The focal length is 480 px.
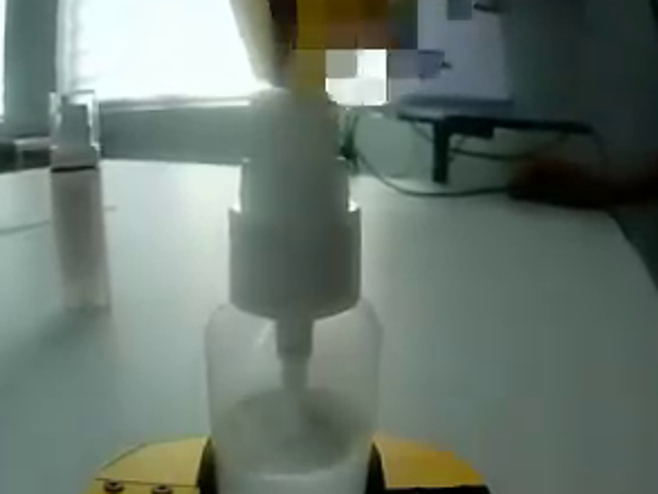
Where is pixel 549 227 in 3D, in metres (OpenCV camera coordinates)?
(0.246, -0.020, 0.491)

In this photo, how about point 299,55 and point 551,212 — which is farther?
point 551,212

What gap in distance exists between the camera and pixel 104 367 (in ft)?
0.610

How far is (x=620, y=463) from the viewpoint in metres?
0.129

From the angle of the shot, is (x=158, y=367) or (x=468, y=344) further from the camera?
(x=468, y=344)

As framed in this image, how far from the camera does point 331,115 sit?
0.075 m

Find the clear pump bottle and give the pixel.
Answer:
(293, 456)

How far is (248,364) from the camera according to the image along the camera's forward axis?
0.079 m

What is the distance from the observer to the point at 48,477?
0.115 meters

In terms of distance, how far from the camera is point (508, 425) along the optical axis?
159 millimetres

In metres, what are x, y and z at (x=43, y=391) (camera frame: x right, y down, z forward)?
(-0.112, 0.059, 0.160)

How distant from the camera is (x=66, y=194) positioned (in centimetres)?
21.8

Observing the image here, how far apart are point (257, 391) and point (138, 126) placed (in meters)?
1.865

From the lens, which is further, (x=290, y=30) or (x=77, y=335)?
(x=77, y=335)

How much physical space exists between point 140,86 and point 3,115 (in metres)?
1.114

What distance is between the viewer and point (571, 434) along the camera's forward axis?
14.9 cm

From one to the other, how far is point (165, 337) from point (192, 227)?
0.778 ft

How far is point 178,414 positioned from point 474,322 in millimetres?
167
